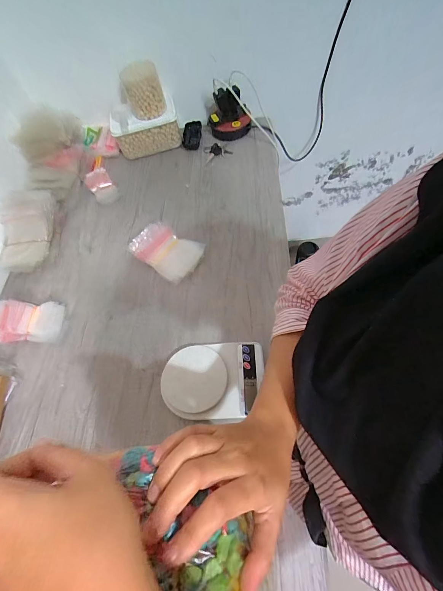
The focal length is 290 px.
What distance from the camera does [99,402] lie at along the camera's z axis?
53.9cm

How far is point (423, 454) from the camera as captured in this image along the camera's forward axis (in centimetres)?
16.2

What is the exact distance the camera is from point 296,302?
0.353 meters

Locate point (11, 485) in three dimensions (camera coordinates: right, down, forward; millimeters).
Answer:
(-100, 91, 138)

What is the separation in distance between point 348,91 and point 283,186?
1.177 feet

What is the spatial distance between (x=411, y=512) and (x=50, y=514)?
0.192 meters

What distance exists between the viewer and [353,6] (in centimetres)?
63.4

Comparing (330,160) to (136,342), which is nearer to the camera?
(136,342)

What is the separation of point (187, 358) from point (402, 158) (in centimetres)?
110.2

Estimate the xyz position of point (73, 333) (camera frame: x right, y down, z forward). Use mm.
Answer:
(-314, 80, 611)

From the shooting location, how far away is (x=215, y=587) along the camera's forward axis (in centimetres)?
16.9

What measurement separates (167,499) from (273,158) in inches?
32.90

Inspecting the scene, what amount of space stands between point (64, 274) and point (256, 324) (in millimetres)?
488

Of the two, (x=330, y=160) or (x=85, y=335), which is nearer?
(x=85, y=335)

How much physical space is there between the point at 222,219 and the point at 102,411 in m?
0.501

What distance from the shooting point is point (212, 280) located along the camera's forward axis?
62.8 centimetres

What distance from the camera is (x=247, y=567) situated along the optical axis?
0.186 m

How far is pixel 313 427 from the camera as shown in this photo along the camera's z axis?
0.241 meters

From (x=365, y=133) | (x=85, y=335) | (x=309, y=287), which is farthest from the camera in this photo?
(x=365, y=133)

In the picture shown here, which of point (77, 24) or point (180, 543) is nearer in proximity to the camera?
point (180, 543)

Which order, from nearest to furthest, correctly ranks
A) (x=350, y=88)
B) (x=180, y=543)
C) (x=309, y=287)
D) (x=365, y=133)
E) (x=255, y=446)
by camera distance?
(x=180, y=543) < (x=255, y=446) < (x=309, y=287) < (x=350, y=88) < (x=365, y=133)

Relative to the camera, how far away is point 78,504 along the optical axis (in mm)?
140

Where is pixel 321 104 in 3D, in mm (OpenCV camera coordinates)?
(298, -571, 859)
